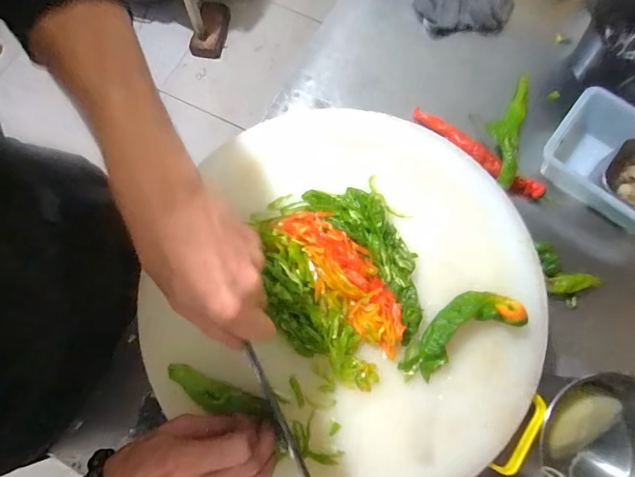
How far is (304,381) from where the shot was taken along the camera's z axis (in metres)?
0.368

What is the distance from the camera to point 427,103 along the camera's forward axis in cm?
58.8

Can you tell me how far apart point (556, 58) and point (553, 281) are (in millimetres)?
389

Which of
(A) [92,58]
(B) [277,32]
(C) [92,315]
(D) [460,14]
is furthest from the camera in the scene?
(B) [277,32]

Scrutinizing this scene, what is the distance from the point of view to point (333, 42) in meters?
0.628

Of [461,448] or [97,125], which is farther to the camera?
[461,448]

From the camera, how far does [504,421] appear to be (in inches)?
14.40

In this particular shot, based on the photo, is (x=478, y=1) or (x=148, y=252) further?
(x=478, y=1)

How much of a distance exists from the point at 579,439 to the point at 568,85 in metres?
0.529

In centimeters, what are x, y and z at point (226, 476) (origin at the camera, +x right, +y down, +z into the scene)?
(-6.9, 17.8, 28.5)

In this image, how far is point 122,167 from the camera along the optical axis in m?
0.235

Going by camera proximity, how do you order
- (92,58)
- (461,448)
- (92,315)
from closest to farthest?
1. (92,58)
2. (461,448)
3. (92,315)

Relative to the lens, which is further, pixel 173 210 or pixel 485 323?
pixel 485 323

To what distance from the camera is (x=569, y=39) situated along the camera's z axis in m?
0.645

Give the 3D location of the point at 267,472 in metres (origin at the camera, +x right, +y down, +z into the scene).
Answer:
(-0.041, 0.189, 0.309)

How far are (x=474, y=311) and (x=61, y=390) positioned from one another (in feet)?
1.396

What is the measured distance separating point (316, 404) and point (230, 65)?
1542mm

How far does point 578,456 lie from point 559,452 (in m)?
0.018

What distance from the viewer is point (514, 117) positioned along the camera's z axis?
0.563 metres

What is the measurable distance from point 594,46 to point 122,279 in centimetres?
75.1

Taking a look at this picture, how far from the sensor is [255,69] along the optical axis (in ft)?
5.206

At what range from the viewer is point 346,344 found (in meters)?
0.370

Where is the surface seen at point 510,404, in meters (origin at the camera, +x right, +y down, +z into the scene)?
(0.188, 0.162, 0.369)
